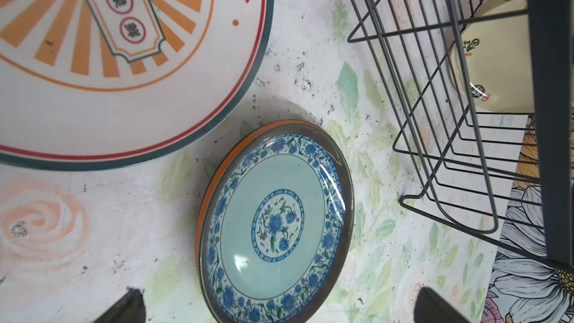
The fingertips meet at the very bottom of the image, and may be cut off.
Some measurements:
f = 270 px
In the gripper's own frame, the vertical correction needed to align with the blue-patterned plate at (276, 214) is 5cm down.
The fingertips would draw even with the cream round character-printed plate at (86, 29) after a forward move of 7cm.
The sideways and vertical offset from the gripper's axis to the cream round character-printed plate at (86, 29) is 9cm left and 8cm up.
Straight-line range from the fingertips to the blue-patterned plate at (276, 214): 12cm.
